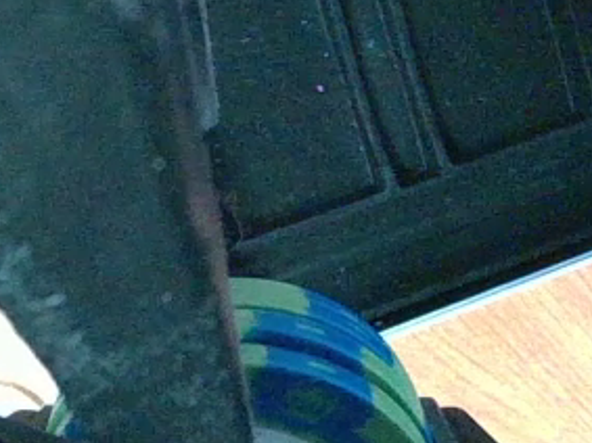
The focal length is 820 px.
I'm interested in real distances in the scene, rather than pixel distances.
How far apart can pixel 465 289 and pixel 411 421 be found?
276mm

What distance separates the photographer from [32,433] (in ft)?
0.205

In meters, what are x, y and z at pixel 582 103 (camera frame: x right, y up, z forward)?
(0.122, 0.051, 0.359)

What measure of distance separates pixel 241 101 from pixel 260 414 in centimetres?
27.0

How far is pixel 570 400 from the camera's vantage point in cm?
39.9

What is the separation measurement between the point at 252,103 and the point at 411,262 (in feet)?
0.312

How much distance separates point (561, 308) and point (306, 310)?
0.332 m

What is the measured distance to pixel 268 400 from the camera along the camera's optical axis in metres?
0.073

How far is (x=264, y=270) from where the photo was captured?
13.59 inches

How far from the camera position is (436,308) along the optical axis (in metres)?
0.343

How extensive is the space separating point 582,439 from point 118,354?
1.303ft

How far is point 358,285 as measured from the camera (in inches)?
13.89

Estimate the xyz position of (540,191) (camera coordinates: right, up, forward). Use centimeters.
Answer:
(10.4, 1.4, 36.2)

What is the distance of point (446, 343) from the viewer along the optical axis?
1.250ft

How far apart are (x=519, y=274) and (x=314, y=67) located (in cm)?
12.1

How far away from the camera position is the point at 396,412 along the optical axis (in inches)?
3.03

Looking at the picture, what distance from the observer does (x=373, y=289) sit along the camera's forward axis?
35.2 centimetres

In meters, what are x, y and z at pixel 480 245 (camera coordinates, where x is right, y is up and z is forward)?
(0.077, -0.010, 0.358)
